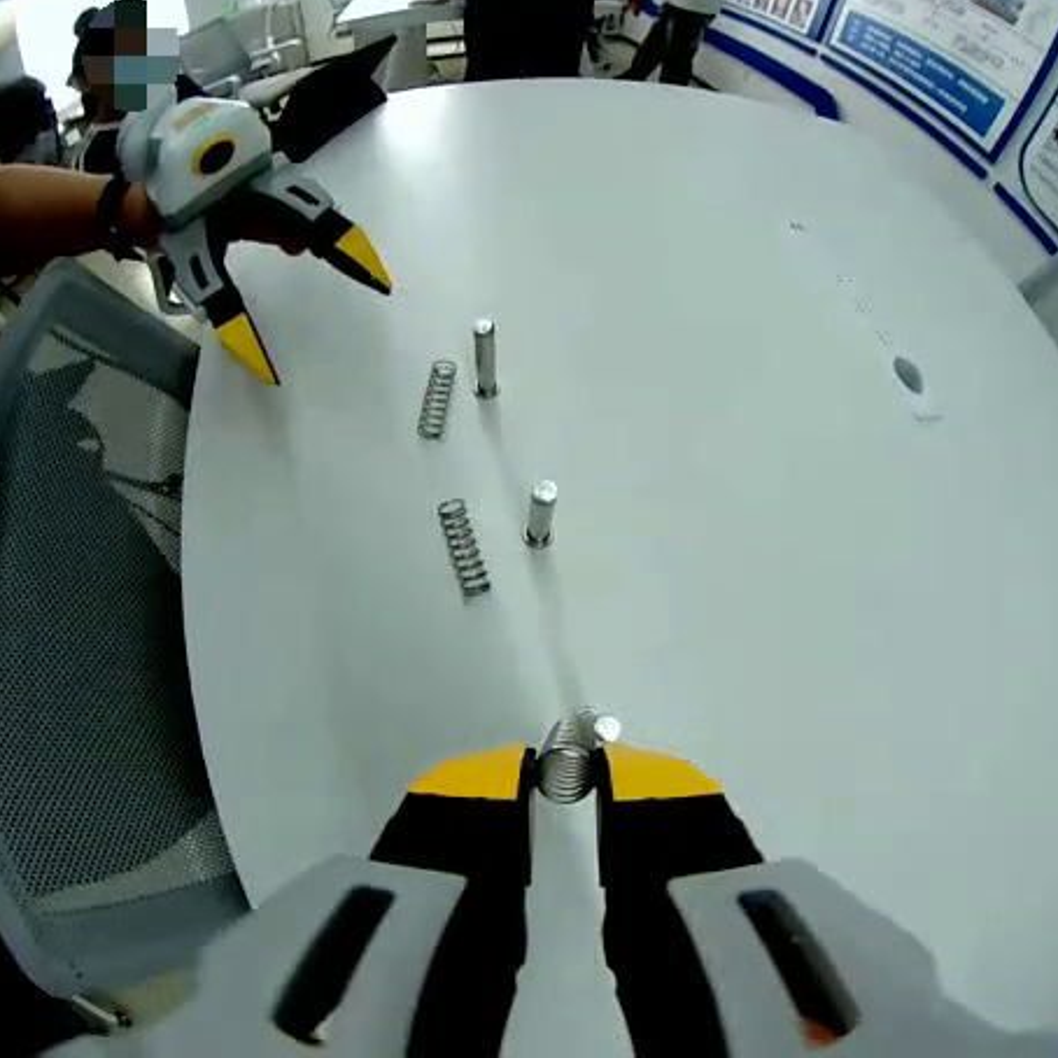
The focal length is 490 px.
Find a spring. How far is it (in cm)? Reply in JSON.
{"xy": [455, 523], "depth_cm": 26.7}
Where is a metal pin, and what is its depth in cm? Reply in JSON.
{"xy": [488, 388], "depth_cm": 29.4}
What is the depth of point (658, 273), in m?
0.365
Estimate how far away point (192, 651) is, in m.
0.221
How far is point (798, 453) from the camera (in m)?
0.311
